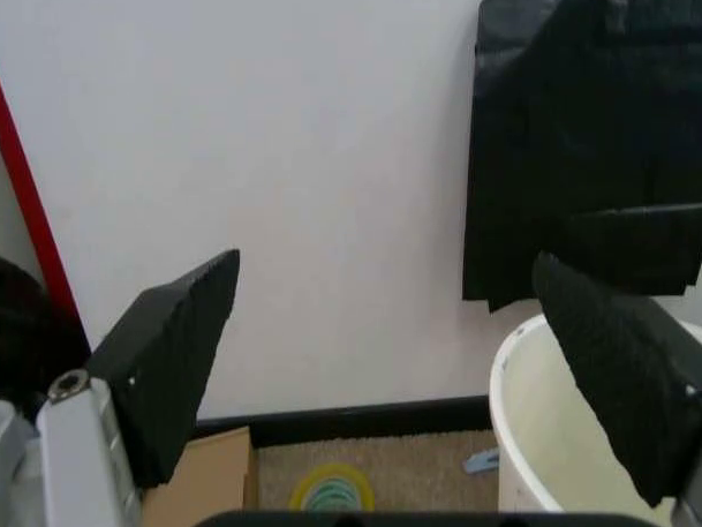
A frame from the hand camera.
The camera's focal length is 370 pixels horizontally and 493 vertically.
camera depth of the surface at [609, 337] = 0.086 m.
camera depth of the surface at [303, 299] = 0.575 m.
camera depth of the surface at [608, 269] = 0.519 m.
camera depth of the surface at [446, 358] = 0.609 m.
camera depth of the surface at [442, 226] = 0.538 m.
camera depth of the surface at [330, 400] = 0.638 m.
